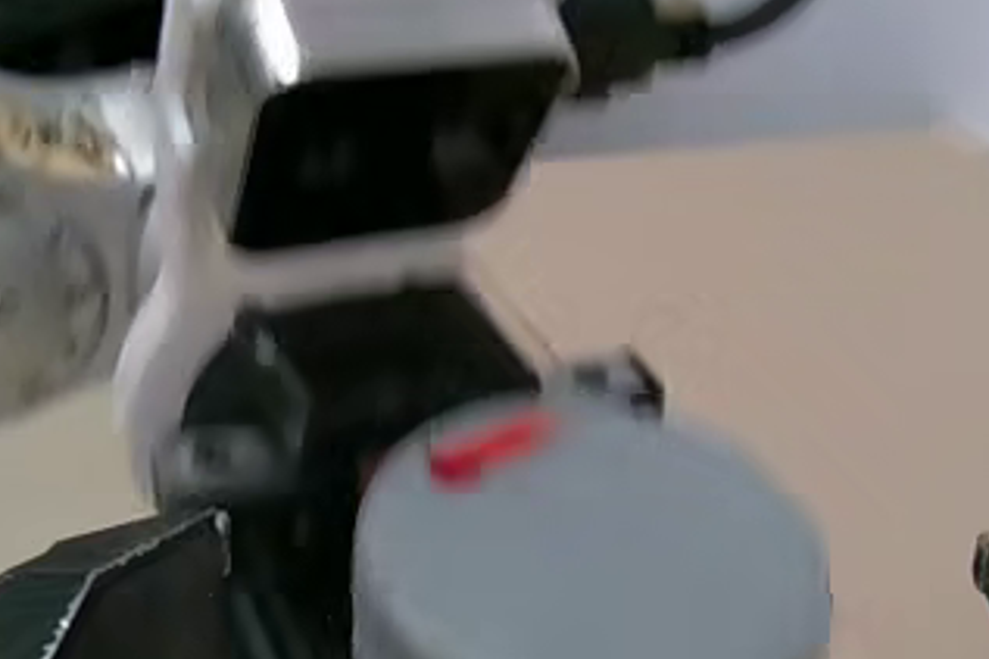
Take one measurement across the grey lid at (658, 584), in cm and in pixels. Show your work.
True span ≈ 4.7 cm
Edge pixels: (357, 584), (828, 584)
Span in the image = 828 - 357 = 471 px
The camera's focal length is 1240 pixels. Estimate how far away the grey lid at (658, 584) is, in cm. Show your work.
Distance = focal length × true span / span in the image = 1240 × 4.7 / 471 = 12.4 cm
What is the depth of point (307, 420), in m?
0.161
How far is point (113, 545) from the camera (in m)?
0.084
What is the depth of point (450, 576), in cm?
11.8
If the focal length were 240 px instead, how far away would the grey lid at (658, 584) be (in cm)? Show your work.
Distance = focal length × true span / span in the image = 240 × 4.7 / 471 = 2.4 cm
